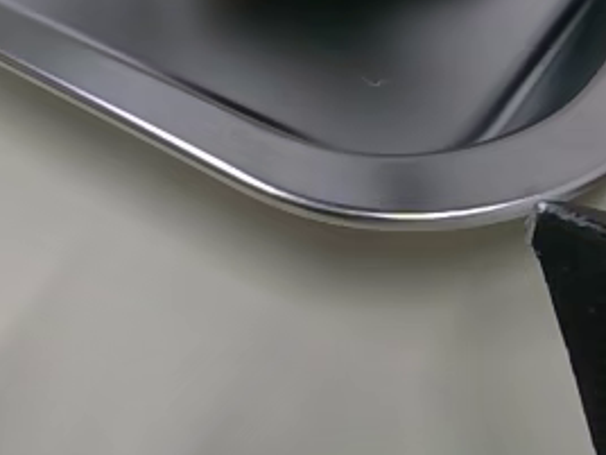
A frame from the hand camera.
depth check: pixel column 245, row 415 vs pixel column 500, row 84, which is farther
pixel column 500, row 84
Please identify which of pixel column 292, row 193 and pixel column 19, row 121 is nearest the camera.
pixel column 292, row 193
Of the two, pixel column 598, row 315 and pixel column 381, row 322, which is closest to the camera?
pixel column 598, row 315
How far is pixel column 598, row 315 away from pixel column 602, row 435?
~0.5 inches
